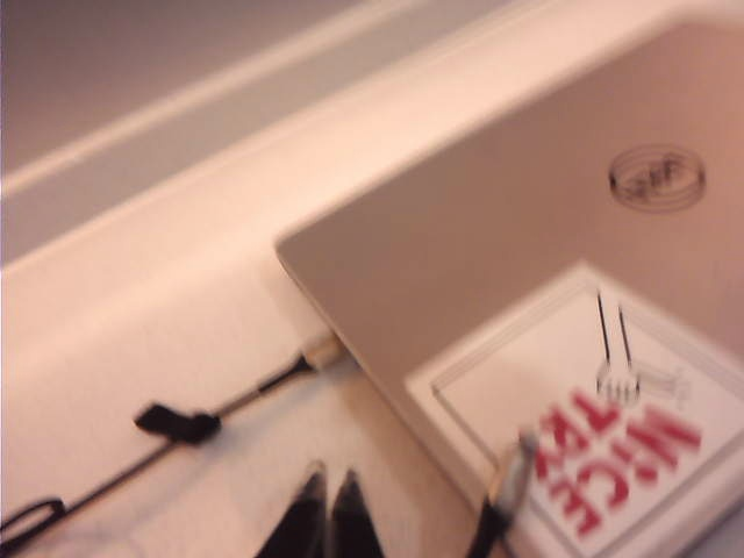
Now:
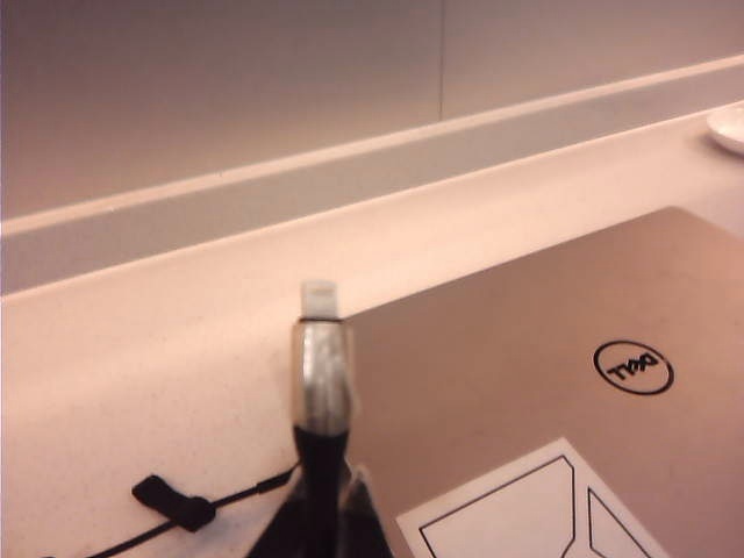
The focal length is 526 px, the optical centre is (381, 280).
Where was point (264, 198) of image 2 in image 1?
[228, 116]
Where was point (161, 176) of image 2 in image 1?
[112, 114]
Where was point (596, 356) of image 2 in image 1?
[612, 180]
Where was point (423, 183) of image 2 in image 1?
[398, 65]
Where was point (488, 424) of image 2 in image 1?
[497, 272]
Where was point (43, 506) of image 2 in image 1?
[51, 455]
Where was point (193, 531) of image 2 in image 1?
[201, 447]
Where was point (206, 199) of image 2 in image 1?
[166, 129]
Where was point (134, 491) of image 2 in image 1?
[136, 421]
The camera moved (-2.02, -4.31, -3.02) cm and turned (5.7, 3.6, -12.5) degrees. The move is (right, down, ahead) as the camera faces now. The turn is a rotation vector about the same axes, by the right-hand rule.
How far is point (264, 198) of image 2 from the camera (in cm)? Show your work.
Same point in image 1: (228, 116)
Lens distortion: small
Corrected for the turn = (228, 116) rotated by (-5.7, -3.6, 12.5) degrees = (230, 137)
Parallax in y = 137 - 198 = -61 px
Pixels from centre = 137 - 280 = -143 px
Depth = (focal length × move down - pixels from centre × move ahead) / parallax = (526 × (-4.31) - (-143) × (-3.02)) / (-61) = (-2267.06 - 431.86) / (-61) = -2698.92 / (-61) = 44.2 cm
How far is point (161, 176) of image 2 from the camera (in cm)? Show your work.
Same point in image 1: (112, 114)
Lens distortion: small
Corrected for the turn = (112, 114) rotated by (-5.7, -3.6, 12.5) degrees = (116, 108)
Parallax in y = 108 - 176 = -68 px
Pixels from centre = 108 - 280 = -172 px
Depth = (focal length × move down - pixels from centre × move ahead) / parallax = (526 × (-4.31) - (-172) × (-3.02)) / (-68) = (-2267.06 - 519.44) / (-68) = -2786.5 / (-68) = 41.0 cm
